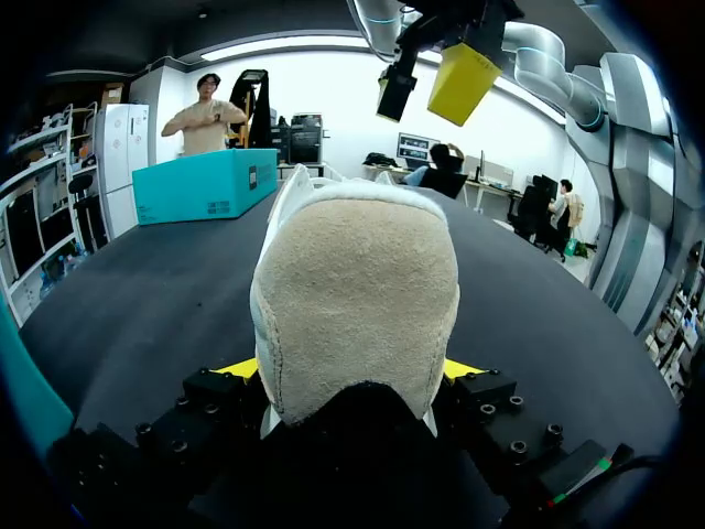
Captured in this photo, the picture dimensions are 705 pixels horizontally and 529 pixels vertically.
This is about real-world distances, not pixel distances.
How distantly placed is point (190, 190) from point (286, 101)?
2931mm

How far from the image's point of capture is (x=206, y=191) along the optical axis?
37.8 centimetres

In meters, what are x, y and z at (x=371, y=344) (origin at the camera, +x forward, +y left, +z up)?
(0.066, -0.006, -0.022)

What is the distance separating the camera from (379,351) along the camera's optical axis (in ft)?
0.217

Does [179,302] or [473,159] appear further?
[473,159]

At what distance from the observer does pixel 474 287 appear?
0.245 m

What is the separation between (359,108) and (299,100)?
2.651 feet

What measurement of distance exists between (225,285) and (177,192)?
0.331 metres

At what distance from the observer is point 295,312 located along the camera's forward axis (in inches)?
2.60

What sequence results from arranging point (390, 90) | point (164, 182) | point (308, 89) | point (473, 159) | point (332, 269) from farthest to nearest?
point (473, 159) → point (308, 89) → point (164, 182) → point (390, 90) → point (332, 269)

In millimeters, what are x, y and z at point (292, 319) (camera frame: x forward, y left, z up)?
(66, 17, -14)

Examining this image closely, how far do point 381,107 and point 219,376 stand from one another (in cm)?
20.7

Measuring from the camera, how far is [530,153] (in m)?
2.772

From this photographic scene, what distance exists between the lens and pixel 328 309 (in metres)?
0.066

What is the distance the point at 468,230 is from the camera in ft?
1.468

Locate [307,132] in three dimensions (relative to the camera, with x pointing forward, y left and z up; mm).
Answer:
(2328, 494, 1586)

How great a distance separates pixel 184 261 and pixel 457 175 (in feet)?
6.857

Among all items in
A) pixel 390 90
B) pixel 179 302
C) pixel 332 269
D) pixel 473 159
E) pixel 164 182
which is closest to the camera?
pixel 332 269

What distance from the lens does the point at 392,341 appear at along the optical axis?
66 mm

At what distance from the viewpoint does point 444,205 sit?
2.168 feet

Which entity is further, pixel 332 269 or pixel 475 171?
pixel 475 171

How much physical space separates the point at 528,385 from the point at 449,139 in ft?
11.506

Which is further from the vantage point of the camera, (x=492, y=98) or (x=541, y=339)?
(x=492, y=98)
